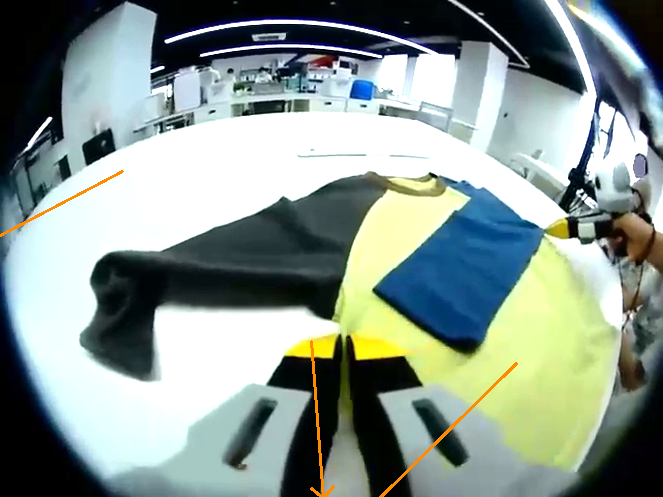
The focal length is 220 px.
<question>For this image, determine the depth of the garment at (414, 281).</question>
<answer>roughly 0.162 meters</answer>
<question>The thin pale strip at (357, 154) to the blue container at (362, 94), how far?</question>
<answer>roughly 2.347 meters</answer>
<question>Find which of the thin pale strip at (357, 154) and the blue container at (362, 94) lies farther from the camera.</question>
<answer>the blue container</answer>
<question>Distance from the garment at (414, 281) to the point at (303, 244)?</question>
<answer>roughly 0.096 meters</answer>
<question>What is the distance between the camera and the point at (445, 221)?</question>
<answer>roughly 0.235 meters</answer>
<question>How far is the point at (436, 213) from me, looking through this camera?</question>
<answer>roughly 0.247 meters</answer>
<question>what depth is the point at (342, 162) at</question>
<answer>roughly 0.351 meters</answer>
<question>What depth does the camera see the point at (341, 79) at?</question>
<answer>roughly 1.890 meters</answer>
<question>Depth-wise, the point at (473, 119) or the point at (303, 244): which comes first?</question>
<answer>the point at (303, 244)</answer>
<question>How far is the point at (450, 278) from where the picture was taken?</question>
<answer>roughly 0.168 meters</answer>
